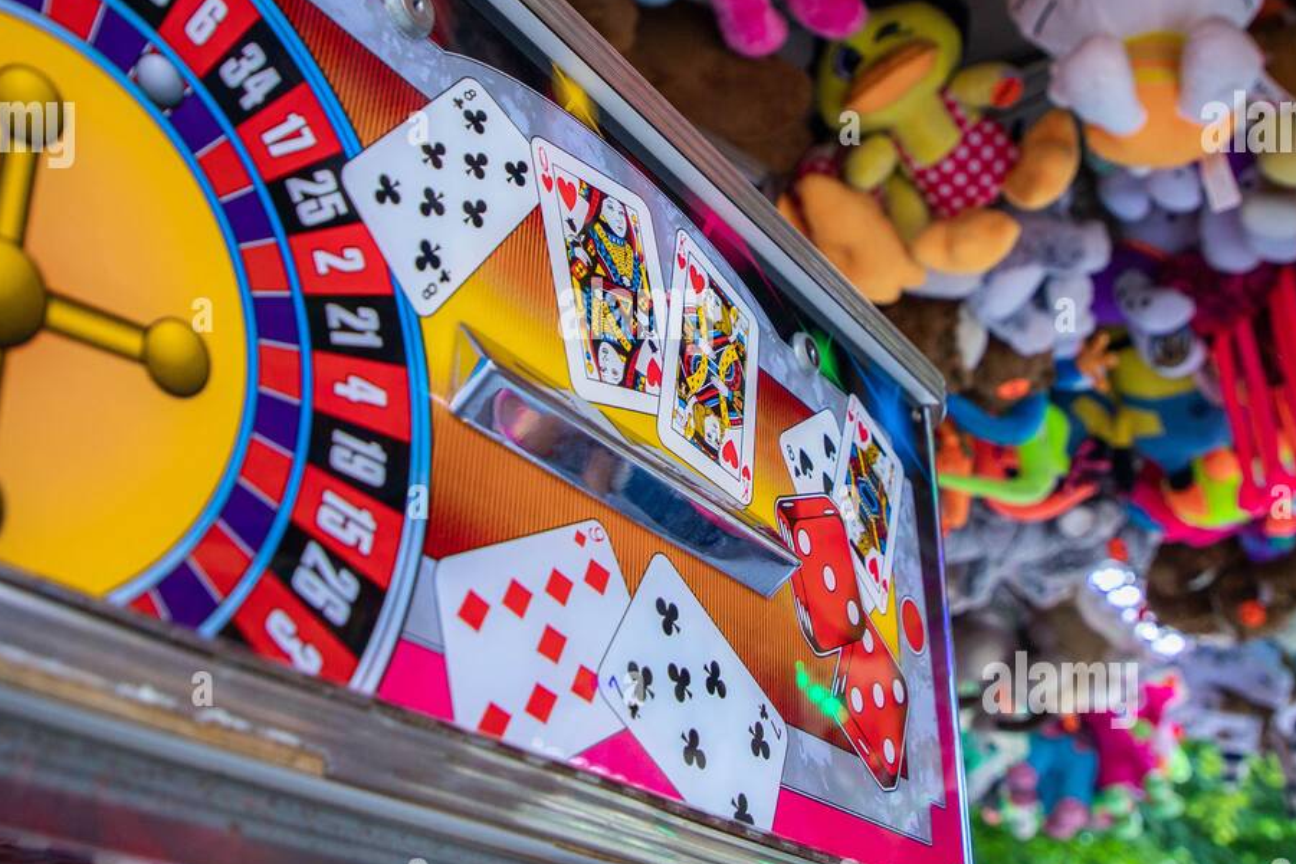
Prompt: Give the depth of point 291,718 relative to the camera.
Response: 65.0cm

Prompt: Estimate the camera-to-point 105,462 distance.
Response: 65.0cm

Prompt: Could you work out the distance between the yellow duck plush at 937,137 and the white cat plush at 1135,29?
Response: 19.2cm

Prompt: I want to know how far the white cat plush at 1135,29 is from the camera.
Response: 140.3cm

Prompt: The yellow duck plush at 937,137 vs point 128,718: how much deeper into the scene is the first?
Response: 89.8cm

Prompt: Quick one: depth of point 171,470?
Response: 66.2cm

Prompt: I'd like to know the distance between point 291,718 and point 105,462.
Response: 11.6cm

